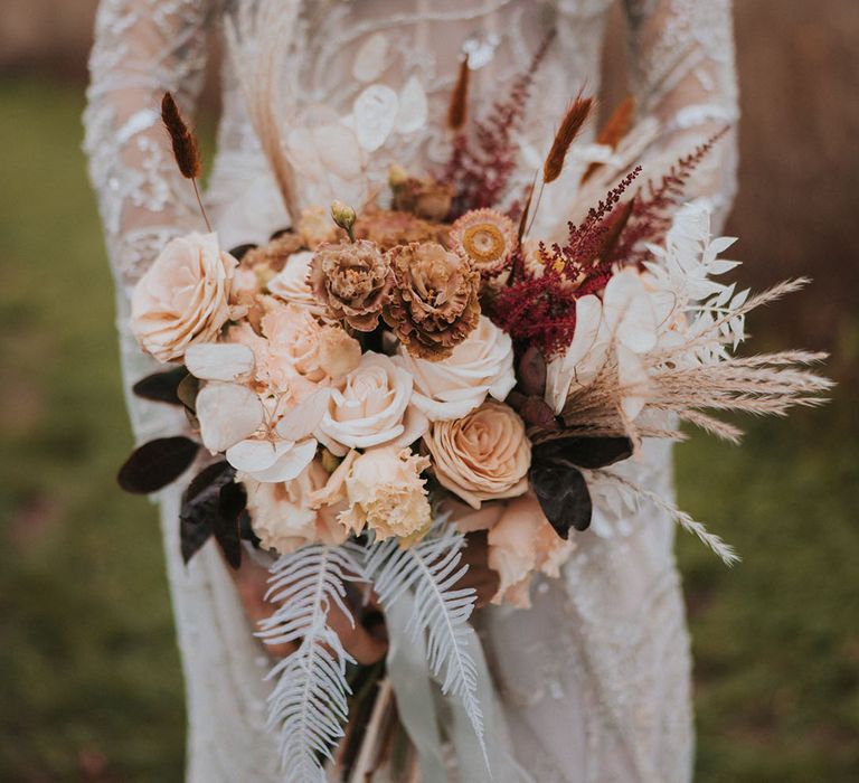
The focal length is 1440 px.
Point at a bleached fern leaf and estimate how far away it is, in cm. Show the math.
Position in the image: (434, 607)
Edges: (392, 538), (488, 766)
Size in the image = √((488 − 392)² + (766 − 538)²) = 247 px
Physical size ≈ 15.1 cm
Depth = focal length × physical size ÷ size in the image = 1440 × 15.1 ÷ 247 = 88.0 cm
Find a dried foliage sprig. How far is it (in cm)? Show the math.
Position in the image: (491, 147)
Edges: (455, 216), (551, 30)
Size in the image = √((551 − 455)² + (216 − 30)²) = 209 px
Physical size ≈ 14.2 cm
Depth = focal length × physical size ÷ size in the image = 1440 × 14.2 ÷ 209 = 97.8 cm
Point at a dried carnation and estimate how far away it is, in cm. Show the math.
Position in the image: (432, 299)
Edges: (427, 242), (437, 360)
Size in the image = √((437 − 427)² + (360 − 242)²) = 118 px
Physical size ≈ 6.7 cm
Depth = focal length × physical size ÷ size in the image = 1440 × 6.7 ÷ 118 = 81.8 cm
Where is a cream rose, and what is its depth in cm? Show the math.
Position in the image: (182, 296)
Edges: (151, 354), (216, 235)
Size in the image = √((216 − 151)² + (354 − 235)²) = 136 px
Physical size ≈ 8.2 cm
Depth = focal length × physical size ÷ size in the image = 1440 × 8.2 ÷ 136 = 86.8 cm
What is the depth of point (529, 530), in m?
0.903
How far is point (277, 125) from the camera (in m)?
0.973
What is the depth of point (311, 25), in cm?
113.0
